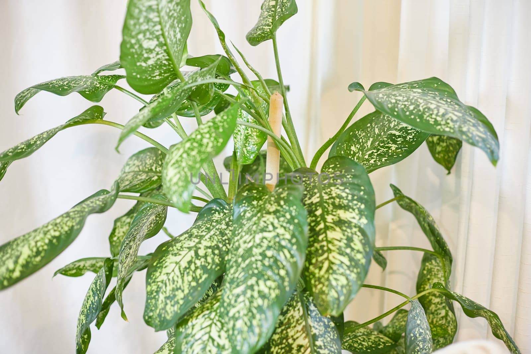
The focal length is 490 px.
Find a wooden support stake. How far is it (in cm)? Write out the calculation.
Location: (270, 143)
Endpoints: (270, 190), (277, 92)
Span in the image = √((277 - 270)² + (190 - 92)²) = 98 px
True span ≈ 16.4 cm
Depth = focal length × true span / span in the image = 490 × 16.4 / 98 = 82.0 cm
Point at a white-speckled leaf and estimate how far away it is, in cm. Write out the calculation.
Location: (338, 231)
Endpoints: (335, 315), (340, 156)
Span in the image = √((340 - 335)² + (315 - 156)²) = 159 px
True span ≈ 20.2 cm
Depth = focal length × true span / span in the image = 490 × 20.2 / 159 = 62.3 cm
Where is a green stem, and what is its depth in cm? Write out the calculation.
Location: (288, 113)
Endpoints: (273, 35), (302, 165)
Span in the image = √((302 - 273)² + (165 - 35)²) = 133 px
True span ≈ 23.8 cm
Depth = focal length × true span / span in the image = 490 × 23.8 / 133 = 87.7 cm
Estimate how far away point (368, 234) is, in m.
0.60
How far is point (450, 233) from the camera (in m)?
1.10
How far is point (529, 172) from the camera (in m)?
0.96
